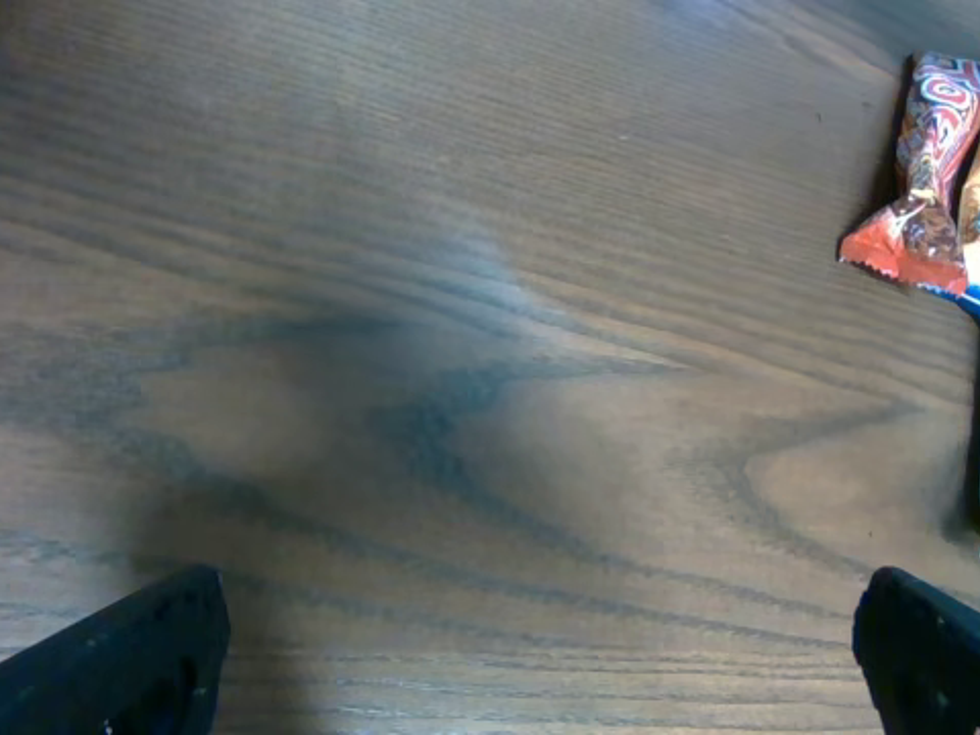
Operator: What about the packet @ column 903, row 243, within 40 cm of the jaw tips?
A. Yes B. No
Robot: A. Yes
